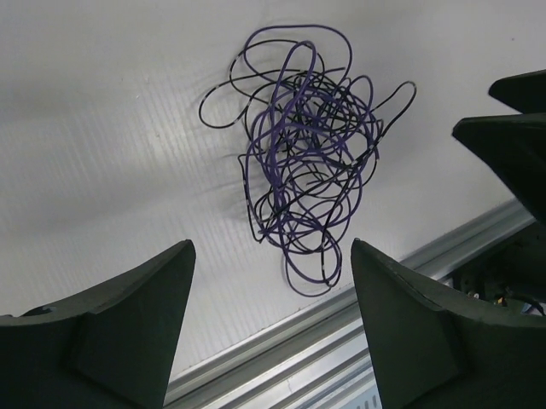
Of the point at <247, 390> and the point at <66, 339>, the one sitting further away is the point at <247, 390>.
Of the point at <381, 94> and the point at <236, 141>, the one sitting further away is the point at <381, 94>.
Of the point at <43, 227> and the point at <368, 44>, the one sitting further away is the point at <368, 44>.
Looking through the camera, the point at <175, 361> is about 10.3 in away.
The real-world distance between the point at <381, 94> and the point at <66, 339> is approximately 11.6 in.
